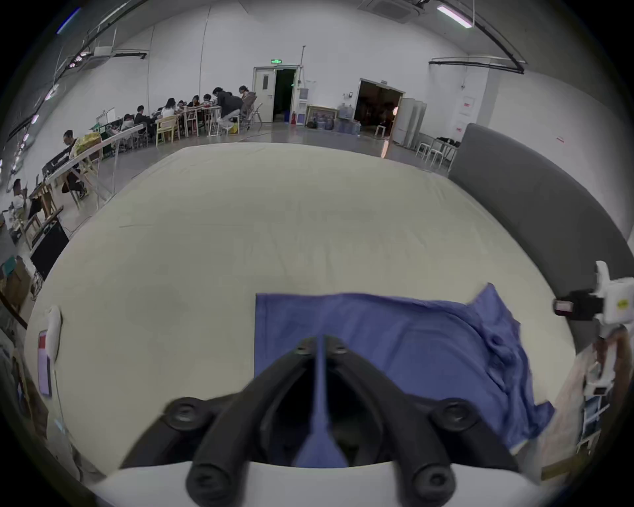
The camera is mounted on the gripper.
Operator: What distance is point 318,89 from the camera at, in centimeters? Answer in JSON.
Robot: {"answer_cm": 462.4}
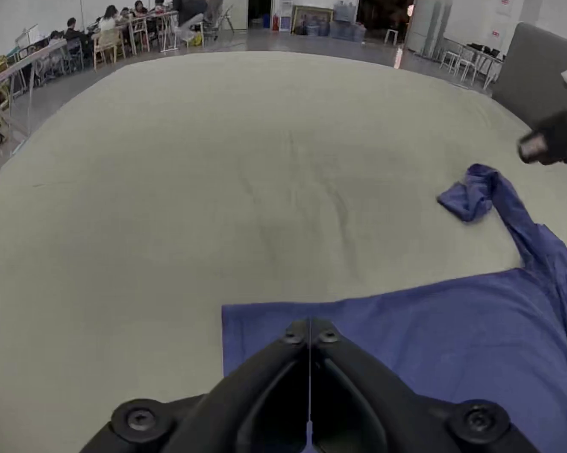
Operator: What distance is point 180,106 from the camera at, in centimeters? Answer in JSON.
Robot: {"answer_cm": 48.5}
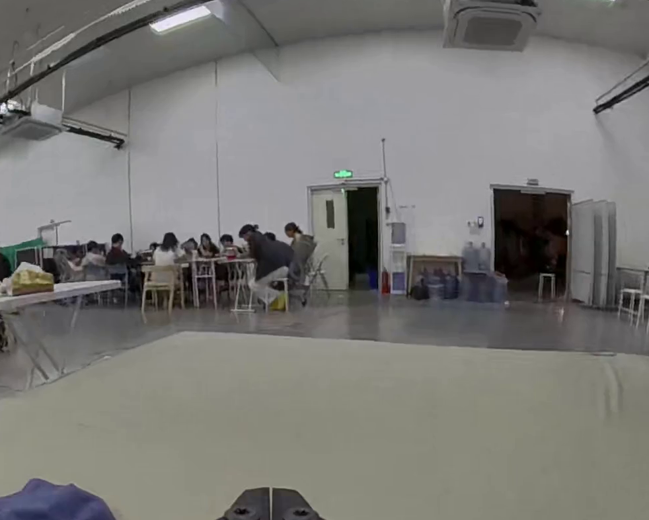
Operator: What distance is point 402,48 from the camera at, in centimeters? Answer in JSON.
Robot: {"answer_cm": 689.2}
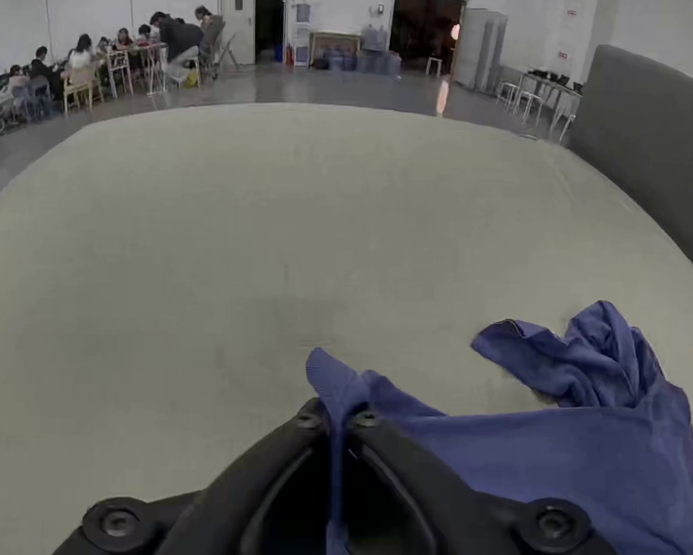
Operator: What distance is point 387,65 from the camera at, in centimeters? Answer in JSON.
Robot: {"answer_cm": 483.3}
